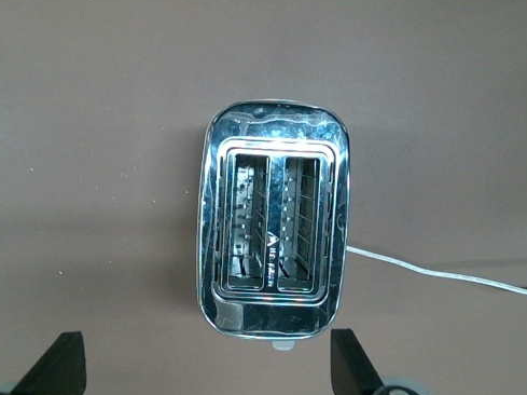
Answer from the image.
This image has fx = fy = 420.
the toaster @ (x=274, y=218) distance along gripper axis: 26.9 centimetres
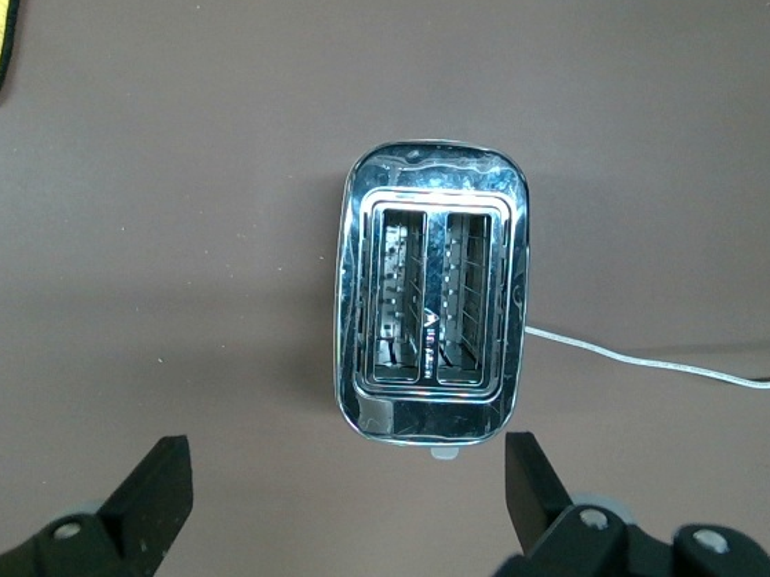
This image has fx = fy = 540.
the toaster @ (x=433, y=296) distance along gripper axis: 26.9 centimetres
